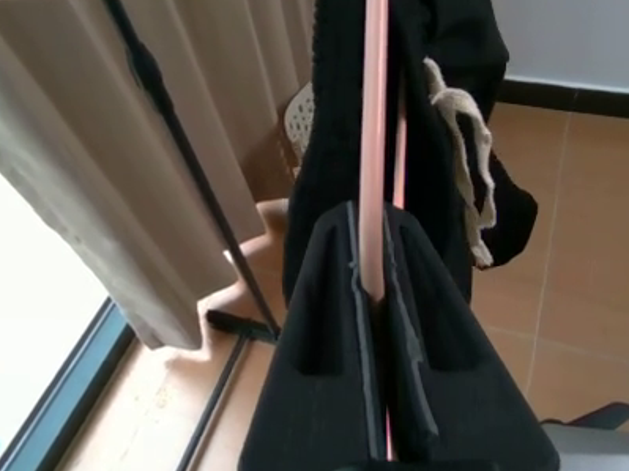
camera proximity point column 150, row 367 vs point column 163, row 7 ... point column 163, row 7
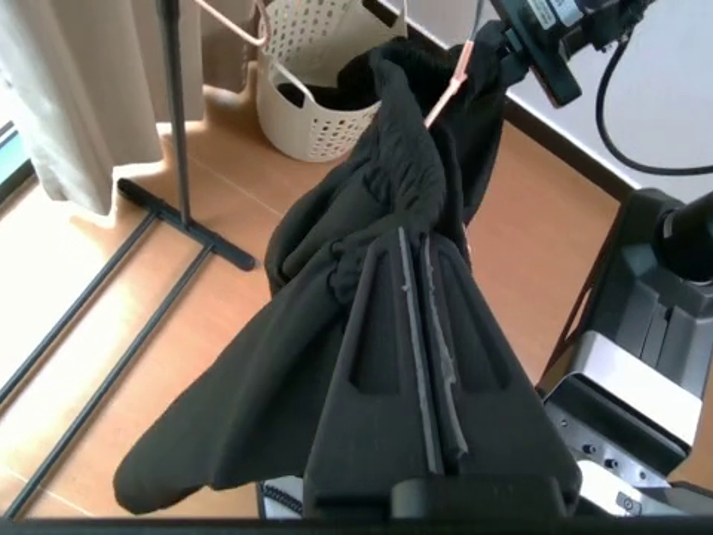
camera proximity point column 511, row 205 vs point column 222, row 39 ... point column 222, row 39
